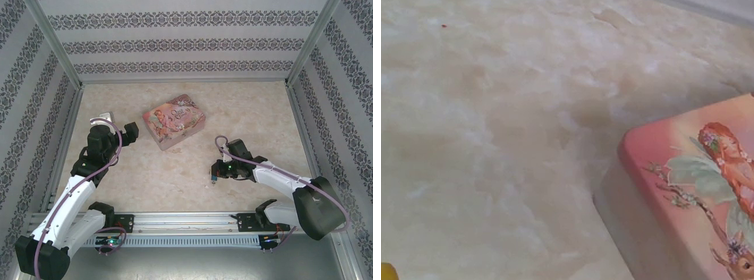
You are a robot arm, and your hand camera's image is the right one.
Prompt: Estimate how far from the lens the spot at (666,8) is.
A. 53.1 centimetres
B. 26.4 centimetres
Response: A. 53.1 centimetres

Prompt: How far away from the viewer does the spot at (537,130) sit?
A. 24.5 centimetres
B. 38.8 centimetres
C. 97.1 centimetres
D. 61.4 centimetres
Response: B. 38.8 centimetres

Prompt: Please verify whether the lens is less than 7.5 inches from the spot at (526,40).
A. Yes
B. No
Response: B. No

